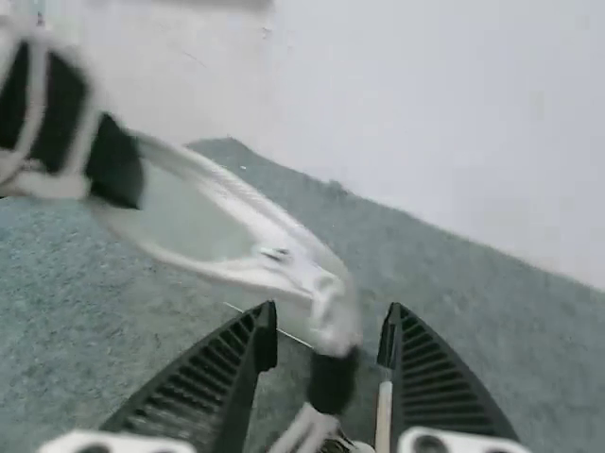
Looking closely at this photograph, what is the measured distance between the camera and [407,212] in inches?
22.95

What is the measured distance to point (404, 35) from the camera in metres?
0.492

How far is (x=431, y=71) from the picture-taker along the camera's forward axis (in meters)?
0.492

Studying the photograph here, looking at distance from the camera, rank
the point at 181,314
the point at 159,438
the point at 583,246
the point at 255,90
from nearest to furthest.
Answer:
1. the point at 159,438
2. the point at 181,314
3. the point at 583,246
4. the point at 255,90

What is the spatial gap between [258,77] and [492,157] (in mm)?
358

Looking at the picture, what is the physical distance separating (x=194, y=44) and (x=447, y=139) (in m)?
0.446

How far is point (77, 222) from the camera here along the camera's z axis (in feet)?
1.472

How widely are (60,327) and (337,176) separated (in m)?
0.425

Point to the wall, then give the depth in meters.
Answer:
(454, 113), 0.498 meters

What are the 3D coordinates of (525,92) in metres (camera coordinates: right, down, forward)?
(0.223, -0.140, 0.445)

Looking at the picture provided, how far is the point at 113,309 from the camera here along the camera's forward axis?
0.349 metres

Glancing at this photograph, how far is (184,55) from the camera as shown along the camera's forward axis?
73.2cm

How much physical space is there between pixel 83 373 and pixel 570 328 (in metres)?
0.427

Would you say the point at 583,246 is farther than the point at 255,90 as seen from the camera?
No

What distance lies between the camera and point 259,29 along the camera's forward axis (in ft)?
1.964

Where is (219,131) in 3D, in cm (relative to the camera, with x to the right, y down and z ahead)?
(-16.3, -17.2, 76.8)

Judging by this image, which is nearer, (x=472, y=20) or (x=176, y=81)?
(x=472, y=20)

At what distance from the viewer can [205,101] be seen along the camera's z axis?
29.62 inches
